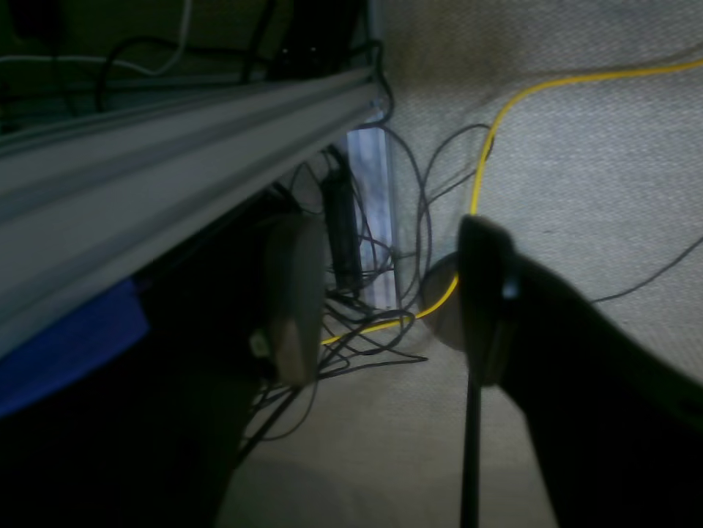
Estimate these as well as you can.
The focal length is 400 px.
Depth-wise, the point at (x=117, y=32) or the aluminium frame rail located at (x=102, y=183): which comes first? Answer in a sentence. Checking the point at (x=117, y=32) against the aluminium frame rail located at (x=102, y=183), the one with less depth is the aluminium frame rail located at (x=102, y=183).
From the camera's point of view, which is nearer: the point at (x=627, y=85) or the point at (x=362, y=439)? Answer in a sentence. In the depth comparison of the point at (x=627, y=85) and the point at (x=362, y=439), the closer one is the point at (x=627, y=85).
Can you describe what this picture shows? Two dark, blurry gripper fingers are in front of a grey floor with a tangle of black cables, a yellow cable and a metal rail.
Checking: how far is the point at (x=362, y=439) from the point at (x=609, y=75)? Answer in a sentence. A straight line from the point at (x=362, y=439) to the point at (x=609, y=75) would be 900 millimetres long.
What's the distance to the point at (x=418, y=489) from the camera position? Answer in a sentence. Measured from the camera, the point at (x=418, y=489) is 1022 millimetres away.
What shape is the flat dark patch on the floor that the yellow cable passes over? It looks round, like a disc.
